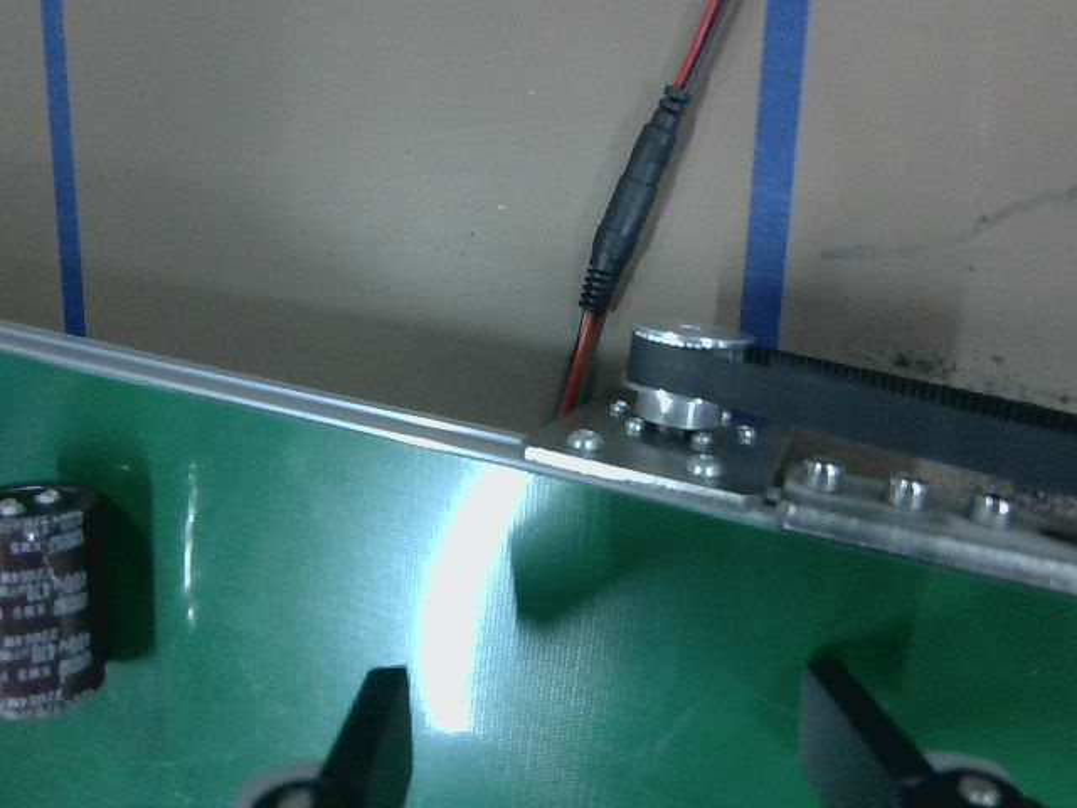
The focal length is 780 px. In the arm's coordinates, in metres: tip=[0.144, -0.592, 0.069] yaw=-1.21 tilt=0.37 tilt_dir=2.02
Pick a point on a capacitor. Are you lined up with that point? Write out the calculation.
Capacitor: pixel (49, 600)
Going straight down, the gripper lands at: (601, 691)
Offset right in the picture: about -0.132 m
Offset up in the picture: about 0.010 m
Picture right, in the arm's axes = (cos(yaw), sin(yaw)) = (cos(-1.21), sin(-1.21)) = (0.353, -0.936)
Picture up, in the arm's axes = (-sin(yaw), cos(yaw)) = (0.936, 0.353)
Move = offset right * picture right + offset up * picture up = -0.132 * (0.353, -0.936) + 0.010 * (0.936, 0.353) = (-0.037, 0.127) m
Target = tip + move = (0.144, -0.592) + (-0.037, 0.127) = (0.107, -0.465) m
Distance to move = sqrt((-0.037)^2 + 0.127^2) = 0.132 m
Lined up (within 0.02 m)? 0.132 >= 0.02, so no
